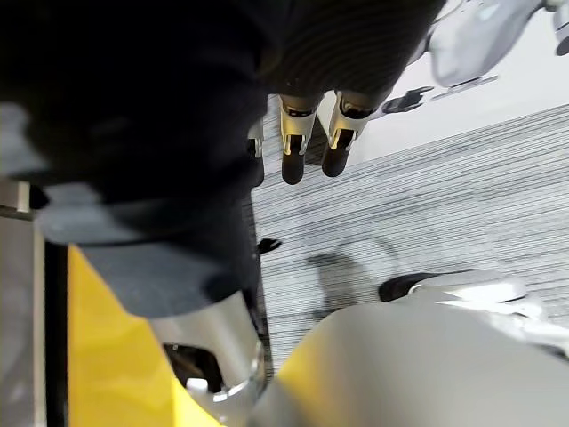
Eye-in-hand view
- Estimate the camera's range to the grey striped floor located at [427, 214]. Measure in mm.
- 521 mm
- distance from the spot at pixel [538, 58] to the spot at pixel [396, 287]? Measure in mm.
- 410 mm
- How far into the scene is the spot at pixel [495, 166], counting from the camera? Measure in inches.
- 18.7 in
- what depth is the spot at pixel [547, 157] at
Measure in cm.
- 44.5 cm
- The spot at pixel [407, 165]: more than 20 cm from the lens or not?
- Yes
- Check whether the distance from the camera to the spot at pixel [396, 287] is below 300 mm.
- No
